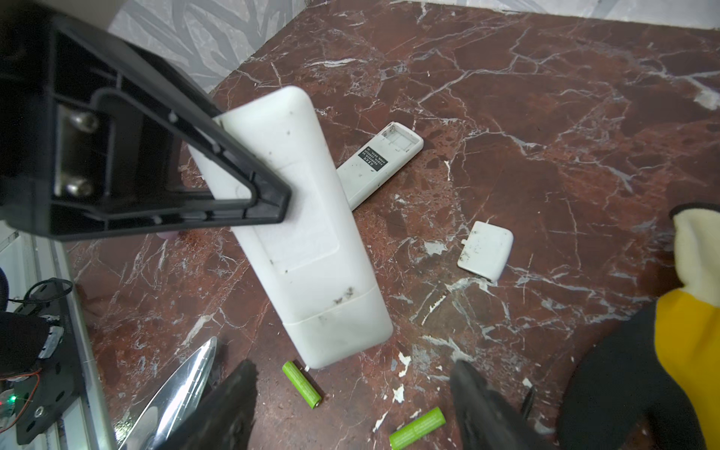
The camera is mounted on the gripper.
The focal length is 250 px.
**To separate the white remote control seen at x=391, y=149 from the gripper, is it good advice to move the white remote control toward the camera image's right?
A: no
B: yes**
B

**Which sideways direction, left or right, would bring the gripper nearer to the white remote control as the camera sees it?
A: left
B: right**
B

